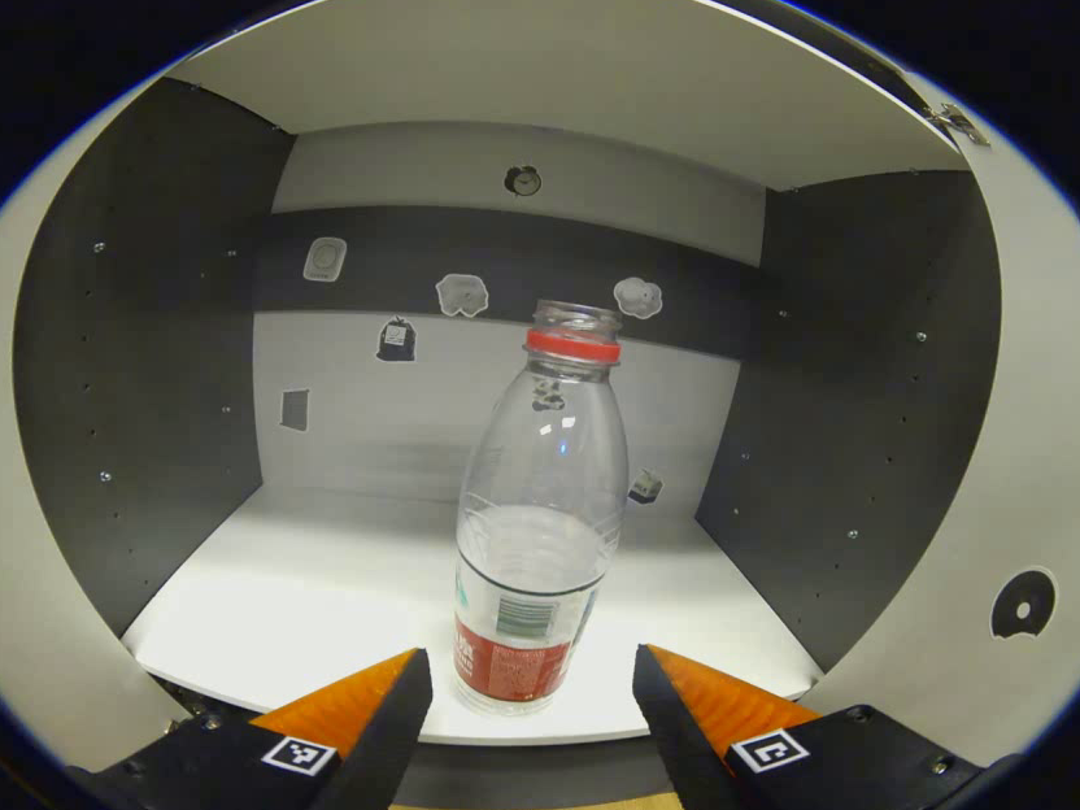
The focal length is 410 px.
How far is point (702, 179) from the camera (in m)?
0.29
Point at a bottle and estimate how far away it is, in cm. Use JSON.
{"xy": [547, 479], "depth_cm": 12.5}
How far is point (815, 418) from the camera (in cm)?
26.8
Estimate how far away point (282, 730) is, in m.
0.07
